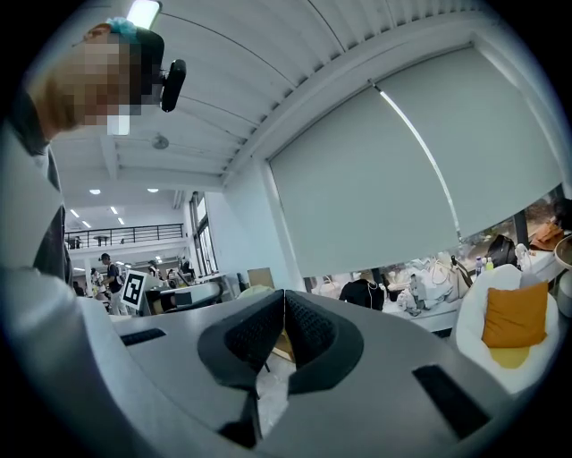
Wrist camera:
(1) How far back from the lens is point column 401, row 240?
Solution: It's 96 cm away.
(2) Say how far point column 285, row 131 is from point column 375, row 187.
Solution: 131 cm
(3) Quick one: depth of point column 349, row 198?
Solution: I'd say 126 cm.
